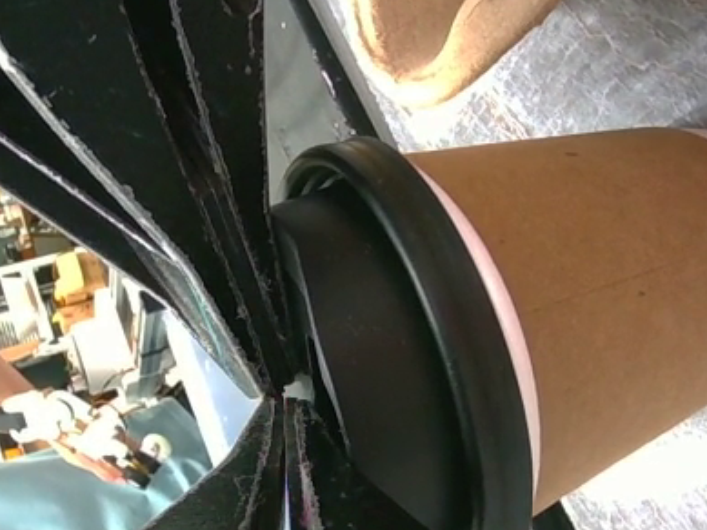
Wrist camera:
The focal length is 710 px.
1. Distance of the surface at (373, 414) from the lens?
10.9cm
2. Give the 3D distance separating the surface at (373, 414) and the surface at (331, 434).
1.5cm
3. Based on this photo, what's the distance between the surface at (222, 380) and the surface at (484, 510)?
56.3cm
4. Are the camera and the surface at (680, 293) separated by more than 7cm?
yes
5. Estimate the real-world distance between the surface at (640, 200) and the surface at (680, 293).
1.8cm
